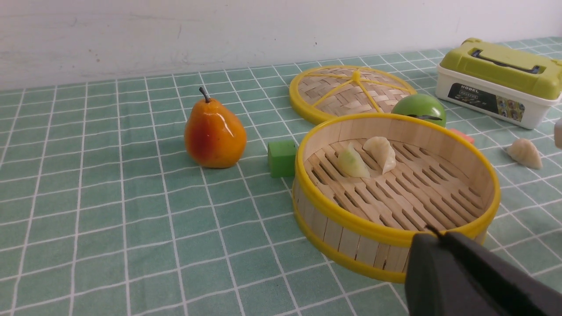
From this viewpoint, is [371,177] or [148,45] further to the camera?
[148,45]

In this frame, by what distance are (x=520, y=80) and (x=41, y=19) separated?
741 millimetres

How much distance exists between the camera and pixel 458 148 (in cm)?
47.8

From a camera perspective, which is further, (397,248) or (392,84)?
(392,84)

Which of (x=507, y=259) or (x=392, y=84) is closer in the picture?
(x=507, y=259)

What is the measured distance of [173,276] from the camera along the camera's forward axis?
0.379 meters

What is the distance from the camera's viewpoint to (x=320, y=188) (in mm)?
448

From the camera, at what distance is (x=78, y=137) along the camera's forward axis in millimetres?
561

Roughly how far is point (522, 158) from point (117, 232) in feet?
1.735

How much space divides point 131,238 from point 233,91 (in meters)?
0.355

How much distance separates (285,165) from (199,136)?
0.112 metres

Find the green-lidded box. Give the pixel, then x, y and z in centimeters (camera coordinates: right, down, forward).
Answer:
[501, 66], at (33.5, -14.9, 61.3)

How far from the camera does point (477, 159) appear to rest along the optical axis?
44.9cm

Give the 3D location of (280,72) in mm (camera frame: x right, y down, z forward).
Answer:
(-6, -177, 774)

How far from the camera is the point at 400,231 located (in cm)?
35.0

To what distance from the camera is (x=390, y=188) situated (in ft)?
1.488

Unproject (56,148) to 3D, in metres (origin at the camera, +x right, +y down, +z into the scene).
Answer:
(-0.306, -0.019, 0.538)

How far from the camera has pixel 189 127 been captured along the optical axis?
1.600 feet
